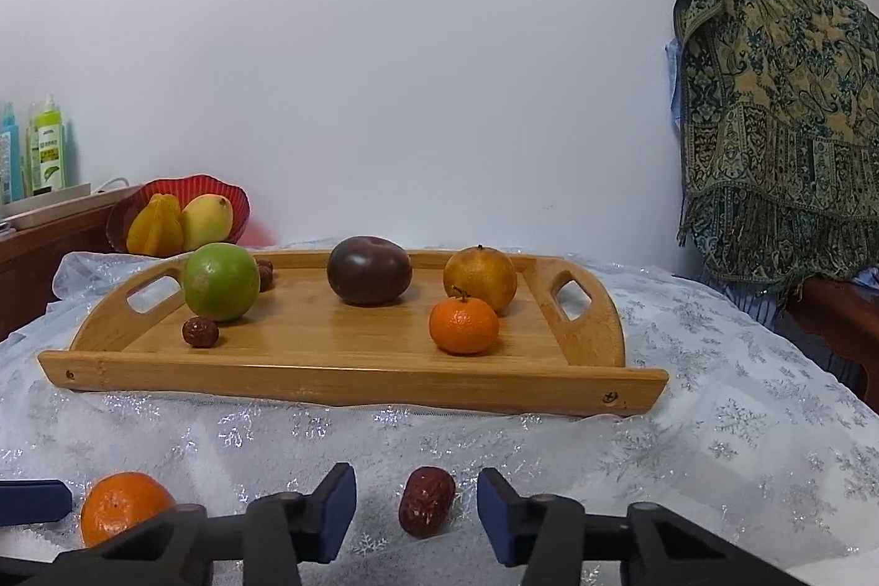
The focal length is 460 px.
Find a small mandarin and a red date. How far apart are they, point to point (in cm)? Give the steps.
Small mandarin: pixel (464, 325), depth ≈ 26.6 cm
Red date: pixel (427, 501), depth ≈ 16.5 cm
Offset in the image plane ≈ 7.6 cm
Depth offset = 26.6 - 16.5 = 10.1 cm
Total distance = √(offset in the image plane² + depth offset²) = √(7.6² + 10.1²) = 12.6 cm
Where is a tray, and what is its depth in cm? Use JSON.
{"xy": [356, 383], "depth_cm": 22.5}
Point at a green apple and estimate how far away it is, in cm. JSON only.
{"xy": [220, 290], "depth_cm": 30.2}
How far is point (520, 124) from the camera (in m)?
0.657
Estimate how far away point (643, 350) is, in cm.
30.5
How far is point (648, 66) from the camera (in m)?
0.586
